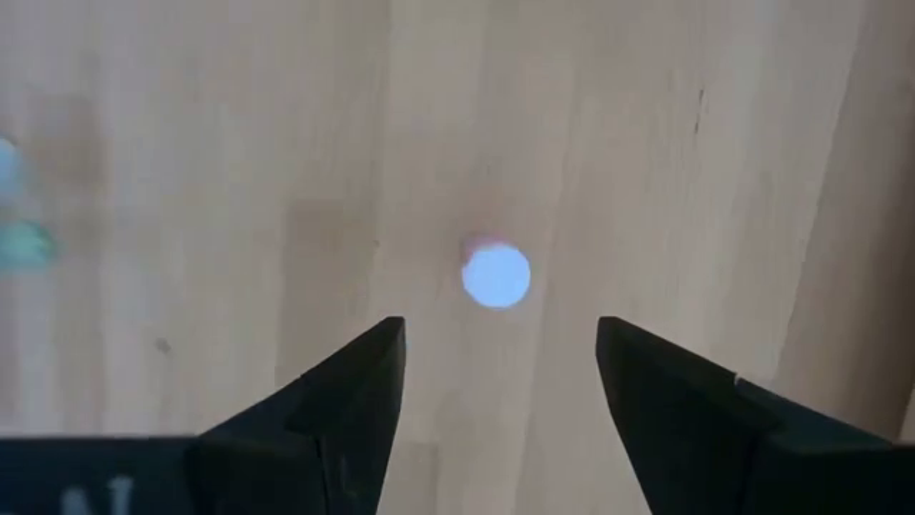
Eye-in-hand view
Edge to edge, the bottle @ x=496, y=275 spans 2.9 cm.
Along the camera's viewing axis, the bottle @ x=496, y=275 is 18.8 cm out.
